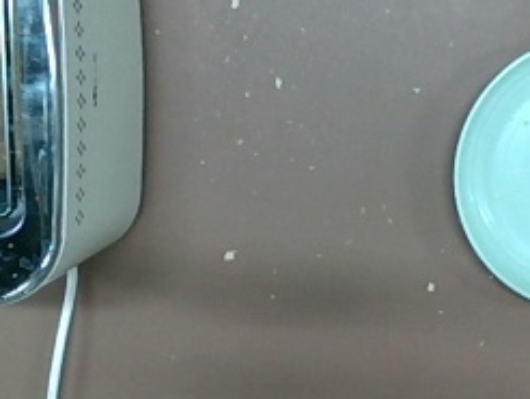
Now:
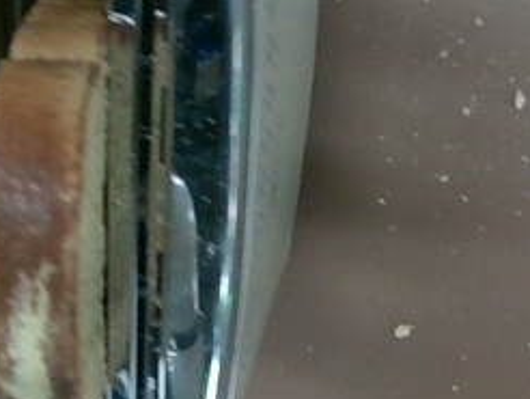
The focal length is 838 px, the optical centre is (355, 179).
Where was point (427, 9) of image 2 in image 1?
[213, 33]
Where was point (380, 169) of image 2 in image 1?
[199, 140]
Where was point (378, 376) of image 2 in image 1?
[219, 294]
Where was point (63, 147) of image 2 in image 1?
out of view
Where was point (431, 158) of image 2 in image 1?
[230, 128]
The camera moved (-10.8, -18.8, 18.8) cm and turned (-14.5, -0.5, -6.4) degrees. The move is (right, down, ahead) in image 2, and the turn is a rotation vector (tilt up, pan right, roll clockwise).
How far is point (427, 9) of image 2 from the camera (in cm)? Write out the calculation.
Match in image 1: (213, 33)
Lens distortion: small
With the camera's turn undone = (213, 33) rotated by (14.5, 0.5, 6.4) degrees = (240, -216)
Parallax in y = -216 - 9 = -225 px
Pixels from centre = -216 - 179 = -395 px
Depth = (focal length * move down - pixels from centre * move ahead) / parallax = (838 * (-18.8) - (-395) * 18.8) / (-225) = (-15754.4 - (-7426)) / (-225) = -8328.4 / (-225) = 37.0 cm
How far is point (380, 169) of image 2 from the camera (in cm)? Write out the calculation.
Match in image 1: (199, 140)
Lens distortion: small
With the camera's turn undone = (199, 140) rotated by (14.5, 0.5, 6.4) degrees = (217, -97)
Parallax in y = -97 - 169 = -266 px
Pixels from centre = -97 - 179 = -276 px
Depth = (focal length * move down - pixels from centre * move ahead) / parallax = (838 * (-18.8) - (-276) * 18.8) / (-266) = (-15754.4 - (-5188.8)) / (-266) = -10565.6 / (-266) = 39.7 cm
